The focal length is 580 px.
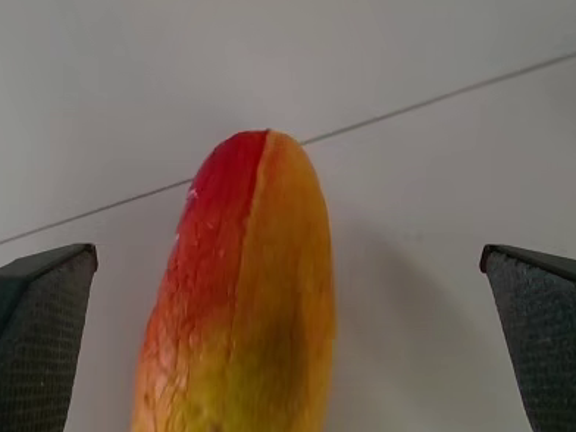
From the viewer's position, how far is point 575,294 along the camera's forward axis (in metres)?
0.08

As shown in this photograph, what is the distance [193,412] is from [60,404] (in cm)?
3.9

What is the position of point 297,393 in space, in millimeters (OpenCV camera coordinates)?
(2, 39, 128)

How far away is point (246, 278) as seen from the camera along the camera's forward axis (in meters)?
0.13

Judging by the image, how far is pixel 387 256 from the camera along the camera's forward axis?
0.622ft

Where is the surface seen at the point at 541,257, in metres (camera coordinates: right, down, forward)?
(0.039, 0.007, 0.094)

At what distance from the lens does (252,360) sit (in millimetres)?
122

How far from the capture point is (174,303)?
0.435 ft

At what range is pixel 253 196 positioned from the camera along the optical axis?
142 millimetres

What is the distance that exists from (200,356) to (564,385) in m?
0.07

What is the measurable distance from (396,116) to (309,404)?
5.69 inches

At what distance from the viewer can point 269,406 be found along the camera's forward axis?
121 millimetres

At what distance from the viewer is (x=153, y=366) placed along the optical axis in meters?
0.13

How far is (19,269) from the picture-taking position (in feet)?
0.26

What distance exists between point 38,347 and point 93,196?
0.15 meters

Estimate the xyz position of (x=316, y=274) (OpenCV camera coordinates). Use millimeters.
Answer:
(7, 14, 146)

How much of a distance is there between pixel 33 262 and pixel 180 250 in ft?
0.20
